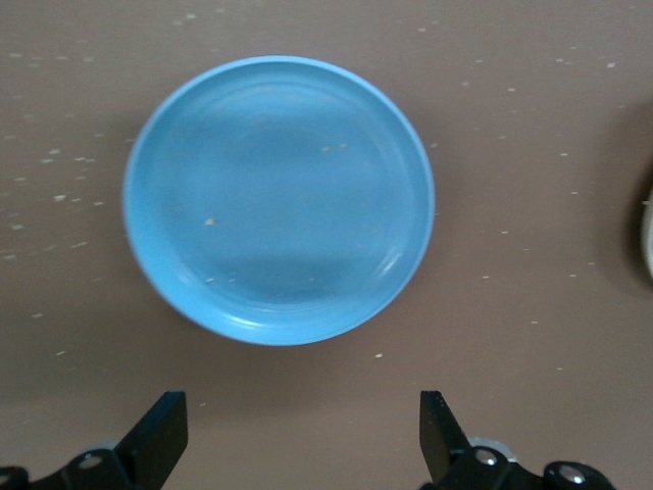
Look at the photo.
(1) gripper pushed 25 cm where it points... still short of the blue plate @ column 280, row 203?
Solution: no
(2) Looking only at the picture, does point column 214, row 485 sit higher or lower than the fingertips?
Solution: Point column 214, row 485 is lower in the picture.
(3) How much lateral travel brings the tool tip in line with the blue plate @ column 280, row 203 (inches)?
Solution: 1.0 in left or so.
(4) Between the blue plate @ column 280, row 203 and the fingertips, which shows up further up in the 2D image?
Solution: In the 2D image, the blue plate @ column 280, row 203 appears further up.
